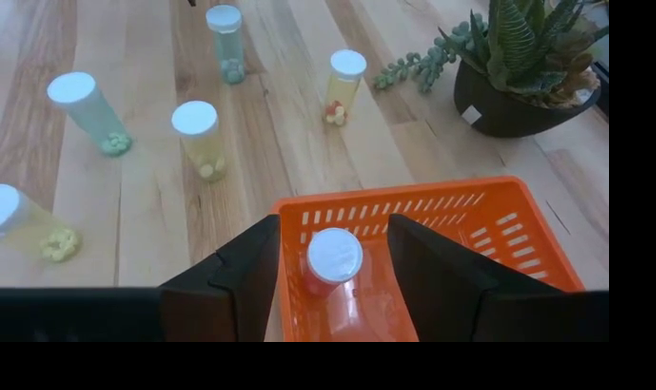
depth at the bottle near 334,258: 145 millimeters
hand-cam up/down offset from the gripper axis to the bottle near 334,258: Down: 33 millimeters
